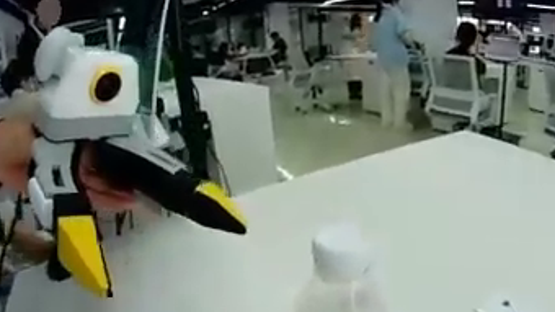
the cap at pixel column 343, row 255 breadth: 3.0cm
